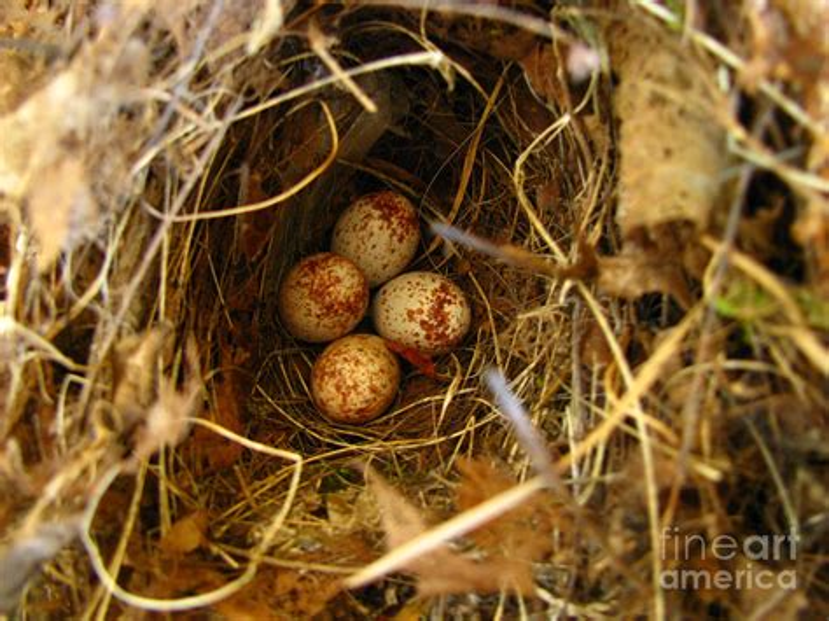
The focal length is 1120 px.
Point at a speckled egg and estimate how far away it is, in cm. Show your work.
Pixel: (378, 235)
Endpoints: (362, 272), (396, 193)
Size in the image = sqrt((396 - 362)**2 + (272 - 193)**2) = 86 px
Real size ~ 1.7 cm
Depth = focal length * real size / size in the image = 1120 * 1.7 / 86 = 22.1 cm
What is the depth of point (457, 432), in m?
0.208
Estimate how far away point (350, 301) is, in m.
0.220
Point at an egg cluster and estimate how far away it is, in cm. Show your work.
Pixel: (347, 303)
Endpoints: (347, 422), (392, 193)
Size in the image = sqrt((392 - 347)**2 + (422 - 193)**2) = 233 px
Real size ~ 4.6 cm
Depth = focal length * real size / size in the image = 1120 * 4.6 / 233 = 22.1 cm
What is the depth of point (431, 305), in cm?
21.9
